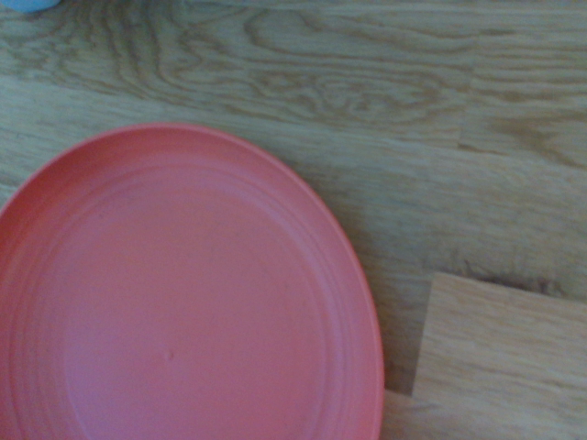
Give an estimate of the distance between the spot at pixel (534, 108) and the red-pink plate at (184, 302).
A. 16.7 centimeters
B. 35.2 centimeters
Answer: A
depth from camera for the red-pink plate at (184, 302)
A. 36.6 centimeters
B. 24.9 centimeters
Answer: B
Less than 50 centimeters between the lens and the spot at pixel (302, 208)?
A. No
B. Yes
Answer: B
